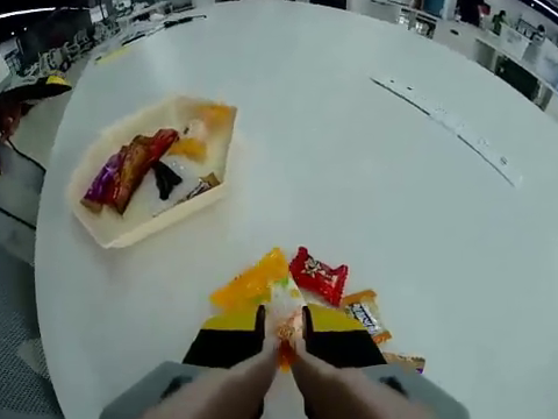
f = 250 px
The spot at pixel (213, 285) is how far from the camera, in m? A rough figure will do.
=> 0.18 m, roughly.
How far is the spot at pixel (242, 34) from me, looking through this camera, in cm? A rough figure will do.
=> Its depth is about 56 cm.
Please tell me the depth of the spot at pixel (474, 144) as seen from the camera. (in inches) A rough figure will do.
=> Approximately 10 in.
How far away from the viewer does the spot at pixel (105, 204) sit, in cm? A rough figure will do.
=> 21 cm.
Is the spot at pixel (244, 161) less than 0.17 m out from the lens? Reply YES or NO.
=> NO
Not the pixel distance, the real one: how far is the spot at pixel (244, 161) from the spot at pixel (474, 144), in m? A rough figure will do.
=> Looks like 0.32 m.
